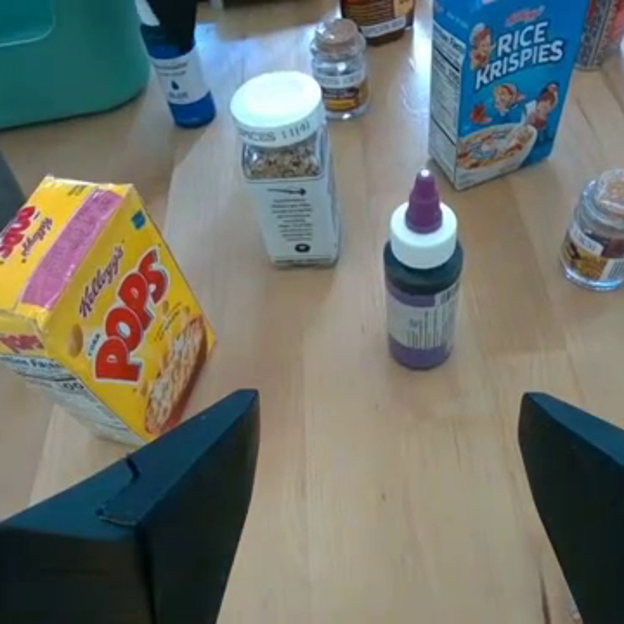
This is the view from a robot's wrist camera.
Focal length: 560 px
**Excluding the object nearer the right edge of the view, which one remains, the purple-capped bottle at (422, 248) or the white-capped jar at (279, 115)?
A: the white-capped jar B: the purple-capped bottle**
A: the white-capped jar

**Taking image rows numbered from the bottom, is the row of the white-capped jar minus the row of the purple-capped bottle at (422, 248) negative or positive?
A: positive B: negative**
A: positive

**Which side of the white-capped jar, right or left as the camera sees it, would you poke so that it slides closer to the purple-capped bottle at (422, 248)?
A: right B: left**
B: left

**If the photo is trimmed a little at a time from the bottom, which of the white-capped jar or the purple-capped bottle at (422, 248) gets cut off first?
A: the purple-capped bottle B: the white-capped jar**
A: the purple-capped bottle

